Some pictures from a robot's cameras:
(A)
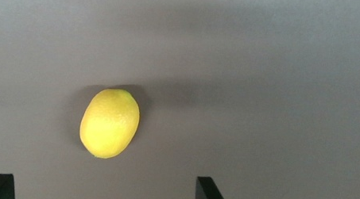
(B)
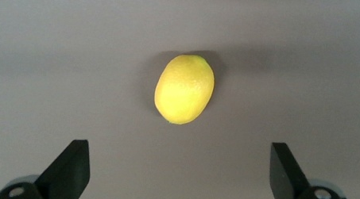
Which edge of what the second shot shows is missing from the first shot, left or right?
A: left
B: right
A: left
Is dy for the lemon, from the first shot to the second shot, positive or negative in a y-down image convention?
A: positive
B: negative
B: negative
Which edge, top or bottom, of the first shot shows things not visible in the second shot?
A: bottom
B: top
B: top
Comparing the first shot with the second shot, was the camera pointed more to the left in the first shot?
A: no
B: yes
A: no
